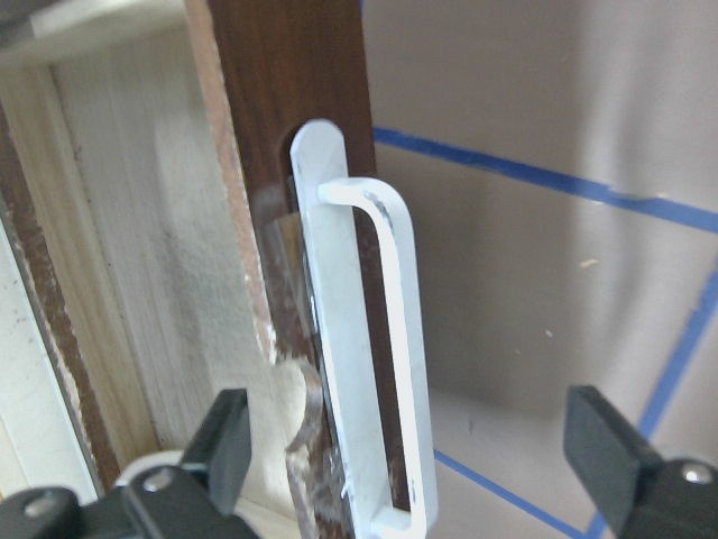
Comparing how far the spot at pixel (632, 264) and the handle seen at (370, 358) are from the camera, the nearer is the handle seen at (370, 358).
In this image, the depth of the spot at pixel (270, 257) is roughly 157 millimeters.
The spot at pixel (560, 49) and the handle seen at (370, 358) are 187 millimeters apart.
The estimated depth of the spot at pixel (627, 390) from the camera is 306 millimeters.
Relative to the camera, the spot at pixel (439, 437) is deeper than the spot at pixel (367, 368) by 211 millimeters.
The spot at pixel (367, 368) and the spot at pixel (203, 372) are 142 millimeters apart.
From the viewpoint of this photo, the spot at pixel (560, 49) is 266 millimeters away.
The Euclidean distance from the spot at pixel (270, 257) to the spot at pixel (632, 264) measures 211 millimeters.
